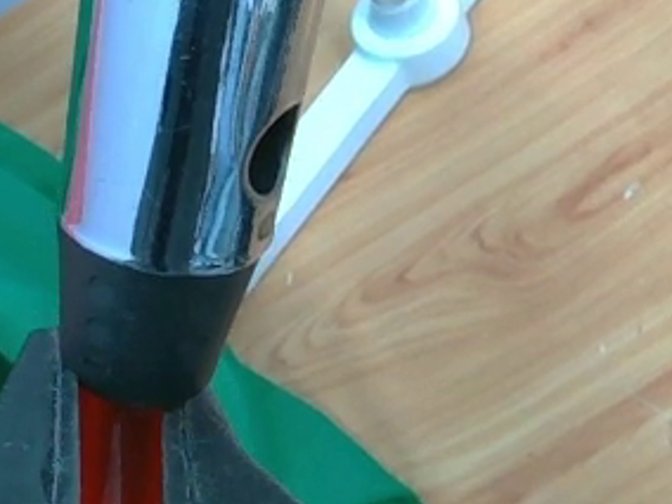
Give me the range from the camera to the spot at x=569, y=195. Tell me briefly.
514 mm, roughly.
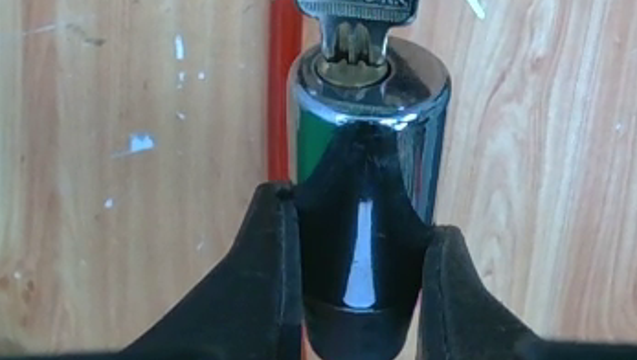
Give me the range from the camera to the spot at x=399, y=144. Tell me briefly.
111 mm, roughly.
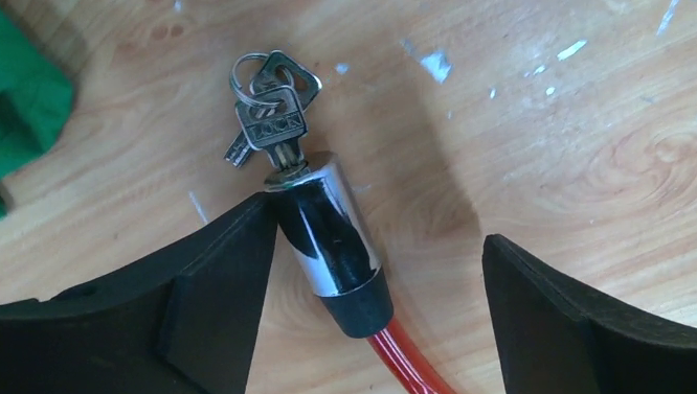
Give me the range from the camera to the spot at x=449, y=179. Tell me briefly.
150 mm, roughly.
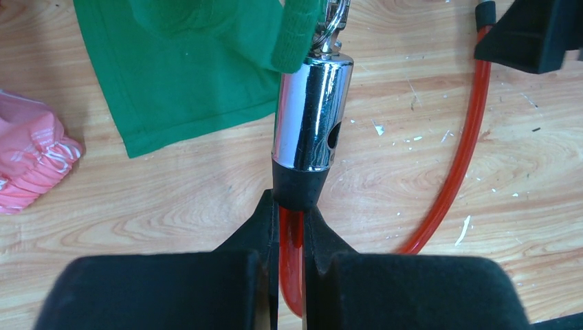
Give me the range from the camera to the spot at x=449, y=212. Tell me briefly.
303 mm, roughly.
